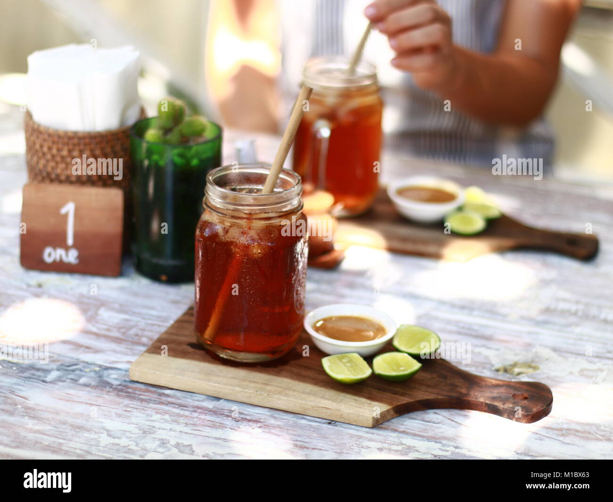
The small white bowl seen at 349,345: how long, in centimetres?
6.7 centimetres

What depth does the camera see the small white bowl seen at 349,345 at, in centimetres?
77.1 centimetres

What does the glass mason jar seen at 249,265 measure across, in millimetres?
76 millimetres

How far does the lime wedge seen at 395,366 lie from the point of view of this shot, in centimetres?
76.2 centimetres

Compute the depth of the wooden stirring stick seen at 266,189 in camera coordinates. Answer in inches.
29.7 inches

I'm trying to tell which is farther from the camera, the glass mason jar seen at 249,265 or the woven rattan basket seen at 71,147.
the woven rattan basket

